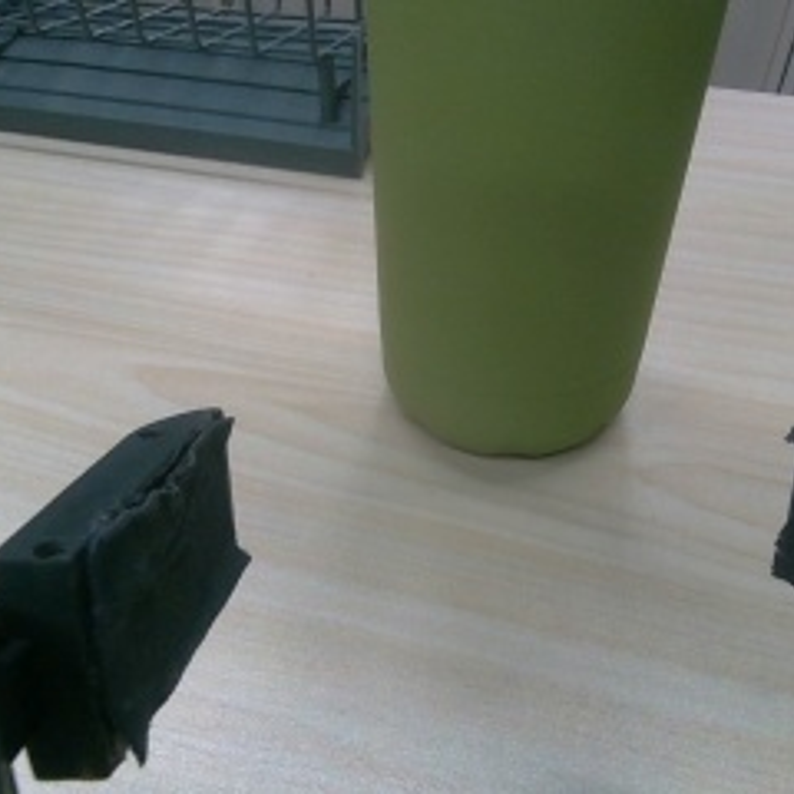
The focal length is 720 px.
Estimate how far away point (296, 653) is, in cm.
14.6
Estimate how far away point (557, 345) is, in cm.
16.5
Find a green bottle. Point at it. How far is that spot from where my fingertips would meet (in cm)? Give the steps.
Where the fingertips would meet: pixel (499, 438), depth ~ 11.2 cm
Green bottle: pixel (537, 94), depth ~ 12.9 cm
Forward = object depth - fingertip depth = 12.9 - 11.2 = 1.7 cm
Right of the fingertips ~ 0.8 cm
Down from the fingertips ~ -6.1 cm
Distance = sqrt(forward**2 + right**2 + down**2) = sqrt(1.7**2 + 0.8**2 + (-6.1)**2) = 6.4 cm
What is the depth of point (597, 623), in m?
0.154
